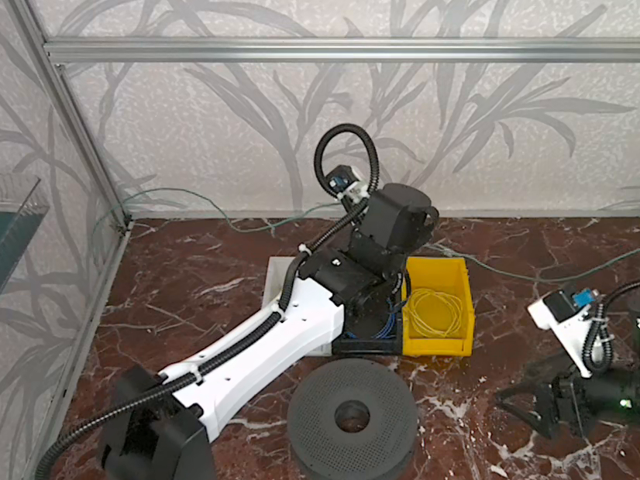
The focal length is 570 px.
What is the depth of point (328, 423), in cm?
87.1
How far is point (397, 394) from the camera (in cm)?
89.5
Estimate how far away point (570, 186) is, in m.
1.237
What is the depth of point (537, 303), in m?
0.603
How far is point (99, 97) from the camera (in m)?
1.050
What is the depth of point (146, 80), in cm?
103.1
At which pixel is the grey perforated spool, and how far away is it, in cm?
(352, 424), 93.1 cm
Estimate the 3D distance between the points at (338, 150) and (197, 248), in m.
0.358
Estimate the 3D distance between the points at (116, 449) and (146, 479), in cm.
3.8
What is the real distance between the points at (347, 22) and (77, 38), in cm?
45.7
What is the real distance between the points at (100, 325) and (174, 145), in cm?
37.8
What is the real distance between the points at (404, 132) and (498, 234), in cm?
29.8
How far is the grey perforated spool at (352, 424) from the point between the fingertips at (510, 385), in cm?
34.7
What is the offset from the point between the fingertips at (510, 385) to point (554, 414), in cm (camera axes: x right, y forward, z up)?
2.1, -9.5, -1.0
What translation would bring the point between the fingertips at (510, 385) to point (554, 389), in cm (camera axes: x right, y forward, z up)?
1.9, -10.1, 1.7
